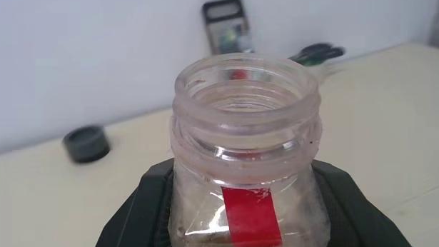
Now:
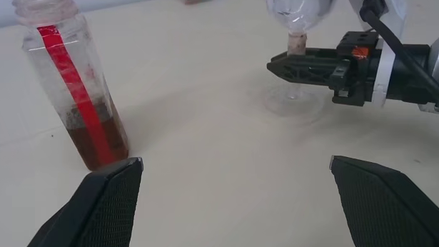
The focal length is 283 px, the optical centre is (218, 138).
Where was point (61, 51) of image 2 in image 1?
moved
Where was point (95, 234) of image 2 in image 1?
on the gripper
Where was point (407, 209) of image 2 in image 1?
on the gripper
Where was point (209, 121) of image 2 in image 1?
out of view
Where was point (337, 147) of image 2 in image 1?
out of view
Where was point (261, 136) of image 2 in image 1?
out of view
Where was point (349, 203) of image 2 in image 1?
on the gripper
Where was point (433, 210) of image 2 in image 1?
on the gripper
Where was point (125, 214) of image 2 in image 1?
on the gripper
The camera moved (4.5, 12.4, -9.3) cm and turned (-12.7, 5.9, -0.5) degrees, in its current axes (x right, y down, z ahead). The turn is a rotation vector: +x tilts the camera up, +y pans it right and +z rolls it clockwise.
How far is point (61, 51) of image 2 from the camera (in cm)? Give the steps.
Same point in image 1: it moved, so can't triangulate
Estimated depth ≈ 19.4 cm
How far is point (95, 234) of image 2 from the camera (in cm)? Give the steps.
Same point in image 1: it moves with the camera, so can't triangulate
Estimated depth ≈ 6.3 cm
